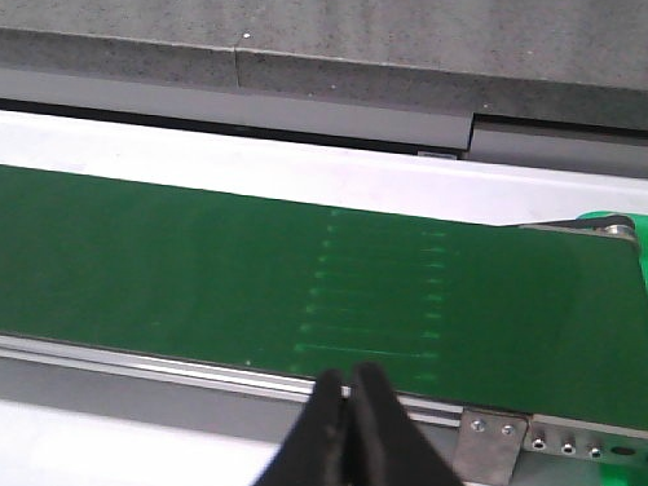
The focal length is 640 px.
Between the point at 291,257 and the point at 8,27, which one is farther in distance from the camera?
the point at 8,27

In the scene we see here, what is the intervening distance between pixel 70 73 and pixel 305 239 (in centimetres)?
36.2

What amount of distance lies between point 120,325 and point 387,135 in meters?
0.341

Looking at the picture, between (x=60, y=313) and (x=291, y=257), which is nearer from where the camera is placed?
(x=60, y=313)

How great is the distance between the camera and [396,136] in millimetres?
618

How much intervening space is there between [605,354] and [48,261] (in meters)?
0.339

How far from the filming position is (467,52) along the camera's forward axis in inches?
22.53

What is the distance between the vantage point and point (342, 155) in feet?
2.025

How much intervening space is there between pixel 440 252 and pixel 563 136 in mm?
249

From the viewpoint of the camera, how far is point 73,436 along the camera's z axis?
397mm

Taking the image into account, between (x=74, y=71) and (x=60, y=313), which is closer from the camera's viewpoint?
(x=60, y=313)

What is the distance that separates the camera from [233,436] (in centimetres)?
39.7

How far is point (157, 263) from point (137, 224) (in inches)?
1.69

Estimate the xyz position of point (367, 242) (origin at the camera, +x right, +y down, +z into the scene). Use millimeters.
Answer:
(29, 0, 421)

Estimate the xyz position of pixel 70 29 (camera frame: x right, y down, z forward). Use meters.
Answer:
(-0.235, -0.199, 0.604)

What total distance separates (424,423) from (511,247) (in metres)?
0.136

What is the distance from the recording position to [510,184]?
22.98 inches

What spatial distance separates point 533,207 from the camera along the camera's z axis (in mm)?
558

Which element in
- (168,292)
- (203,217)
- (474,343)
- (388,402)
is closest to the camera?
(388,402)

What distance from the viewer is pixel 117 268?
405 millimetres

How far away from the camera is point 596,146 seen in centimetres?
58.4

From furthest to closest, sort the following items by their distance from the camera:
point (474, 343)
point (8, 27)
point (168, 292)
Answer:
1. point (8, 27)
2. point (168, 292)
3. point (474, 343)

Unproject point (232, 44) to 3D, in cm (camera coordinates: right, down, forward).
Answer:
(-8.3, -18.0, 58.1)
